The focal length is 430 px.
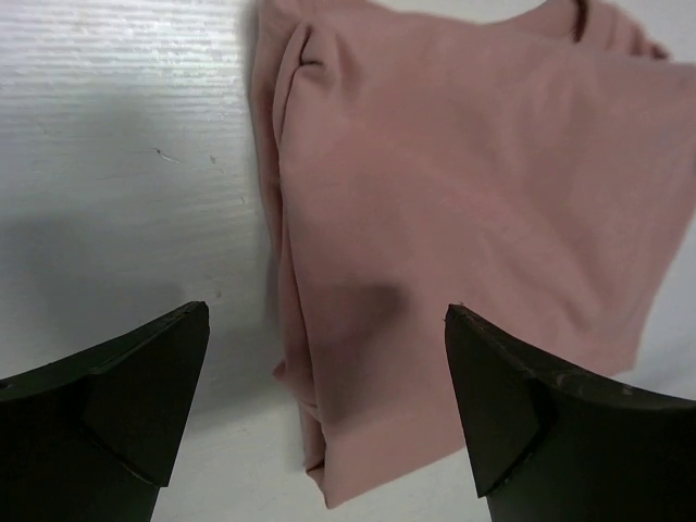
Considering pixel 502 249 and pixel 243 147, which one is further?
pixel 502 249

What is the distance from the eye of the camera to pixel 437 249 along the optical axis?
0.201 metres

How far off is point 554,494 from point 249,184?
0.465 ft

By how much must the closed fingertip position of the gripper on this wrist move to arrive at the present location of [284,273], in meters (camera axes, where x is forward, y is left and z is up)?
(0.025, 0.017, 0.013)

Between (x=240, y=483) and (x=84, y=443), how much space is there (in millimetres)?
159

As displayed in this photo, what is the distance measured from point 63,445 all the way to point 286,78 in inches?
5.02

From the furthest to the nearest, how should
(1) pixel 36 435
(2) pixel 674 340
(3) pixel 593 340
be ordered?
(2) pixel 674 340 > (3) pixel 593 340 > (1) pixel 36 435

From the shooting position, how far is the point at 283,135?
0.154 meters

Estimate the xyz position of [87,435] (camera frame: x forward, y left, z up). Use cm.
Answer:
(8.1, 4.8, -3.2)

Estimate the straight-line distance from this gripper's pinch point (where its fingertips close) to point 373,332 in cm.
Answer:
4.9

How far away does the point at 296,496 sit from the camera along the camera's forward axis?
9.33 inches

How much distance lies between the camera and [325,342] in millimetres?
184

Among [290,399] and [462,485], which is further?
[462,485]

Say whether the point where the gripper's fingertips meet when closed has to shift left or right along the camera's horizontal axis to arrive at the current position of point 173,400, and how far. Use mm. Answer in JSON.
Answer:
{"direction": "left", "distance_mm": 42}

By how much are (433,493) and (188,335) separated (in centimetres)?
23.8

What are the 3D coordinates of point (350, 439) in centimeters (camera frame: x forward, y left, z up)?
(19.2, -0.5, -7.9)

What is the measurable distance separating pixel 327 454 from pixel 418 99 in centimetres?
16.0

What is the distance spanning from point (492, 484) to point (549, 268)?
173 millimetres

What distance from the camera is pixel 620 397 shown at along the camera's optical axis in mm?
68

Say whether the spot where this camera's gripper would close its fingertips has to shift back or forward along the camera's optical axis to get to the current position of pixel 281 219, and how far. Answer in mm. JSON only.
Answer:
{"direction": "forward", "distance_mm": 29}

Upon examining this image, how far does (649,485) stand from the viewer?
0.055 m

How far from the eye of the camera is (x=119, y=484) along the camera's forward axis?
9.2 cm

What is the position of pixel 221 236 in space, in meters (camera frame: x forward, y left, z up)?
(0.173, 0.048, 0.012)

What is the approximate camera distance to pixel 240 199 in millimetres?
172

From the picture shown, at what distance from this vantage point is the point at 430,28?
0.570ft

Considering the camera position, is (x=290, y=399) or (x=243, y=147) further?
(x=290, y=399)

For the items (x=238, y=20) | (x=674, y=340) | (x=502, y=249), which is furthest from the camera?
(x=674, y=340)
